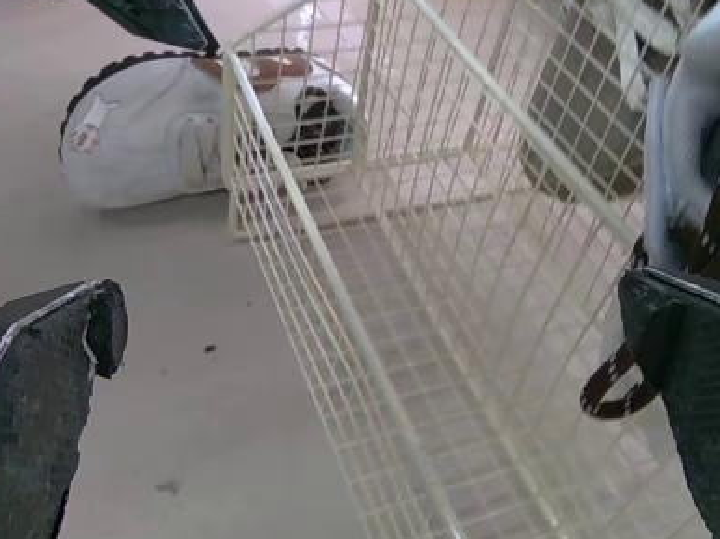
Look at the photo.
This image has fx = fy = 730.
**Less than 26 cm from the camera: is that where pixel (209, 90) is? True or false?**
False.

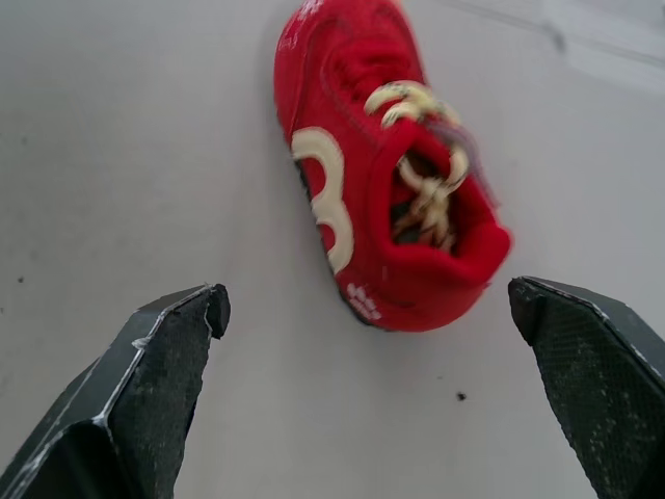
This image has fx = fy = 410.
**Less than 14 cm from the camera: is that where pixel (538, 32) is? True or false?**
False.

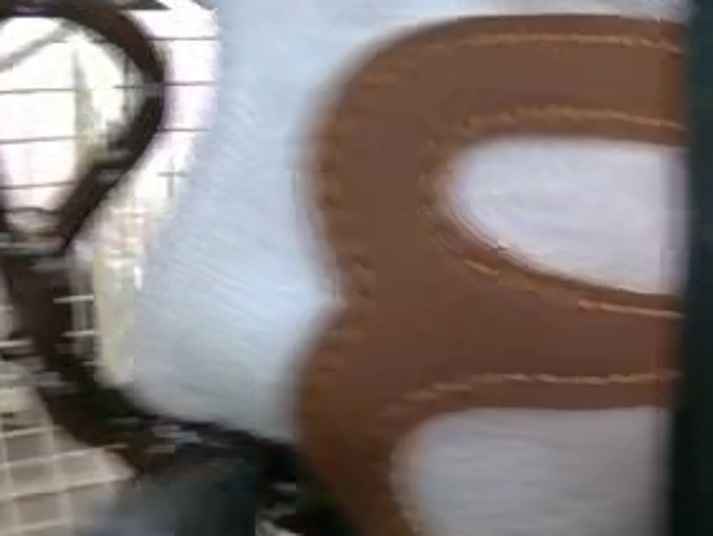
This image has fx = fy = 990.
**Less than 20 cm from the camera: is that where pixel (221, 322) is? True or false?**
True.

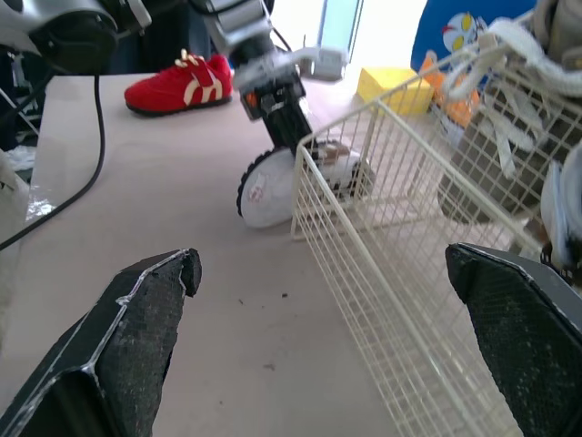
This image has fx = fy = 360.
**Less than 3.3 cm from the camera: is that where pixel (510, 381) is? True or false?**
False.

